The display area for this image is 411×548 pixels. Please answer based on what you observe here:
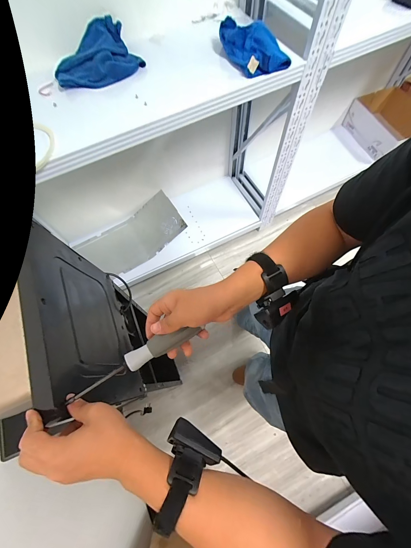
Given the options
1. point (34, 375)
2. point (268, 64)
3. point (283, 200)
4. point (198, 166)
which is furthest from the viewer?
point (283, 200)

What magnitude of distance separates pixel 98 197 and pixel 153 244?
0.371 meters

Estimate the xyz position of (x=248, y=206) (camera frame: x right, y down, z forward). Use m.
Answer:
(0.270, -0.420, 1.491)

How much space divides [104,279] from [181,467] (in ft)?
1.547

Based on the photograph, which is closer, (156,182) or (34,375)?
(34,375)

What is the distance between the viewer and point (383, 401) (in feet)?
0.630

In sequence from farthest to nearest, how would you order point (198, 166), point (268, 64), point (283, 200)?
1. point (283, 200)
2. point (198, 166)
3. point (268, 64)

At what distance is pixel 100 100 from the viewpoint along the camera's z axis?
2.478 ft

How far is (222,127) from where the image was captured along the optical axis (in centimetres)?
113.0

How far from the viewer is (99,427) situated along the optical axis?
0.879 feet

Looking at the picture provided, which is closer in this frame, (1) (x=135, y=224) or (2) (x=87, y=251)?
(2) (x=87, y=251)

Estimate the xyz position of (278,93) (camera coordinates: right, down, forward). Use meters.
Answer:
(0.239, -0.591, 0.789)

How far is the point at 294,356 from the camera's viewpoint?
357mm

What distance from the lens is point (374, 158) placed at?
4.806ft

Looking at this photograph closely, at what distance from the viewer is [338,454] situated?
0.266 meters

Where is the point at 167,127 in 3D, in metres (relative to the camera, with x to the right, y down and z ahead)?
(-0.109, -0.419, 0.685)

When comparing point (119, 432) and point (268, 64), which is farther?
point (268, 64)

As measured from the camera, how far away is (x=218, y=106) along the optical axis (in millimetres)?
703

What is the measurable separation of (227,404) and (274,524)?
3.345ft

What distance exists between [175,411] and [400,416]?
1205 millimetres

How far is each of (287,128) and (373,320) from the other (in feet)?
3.056

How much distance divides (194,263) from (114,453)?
125.1cm

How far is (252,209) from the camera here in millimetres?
1488
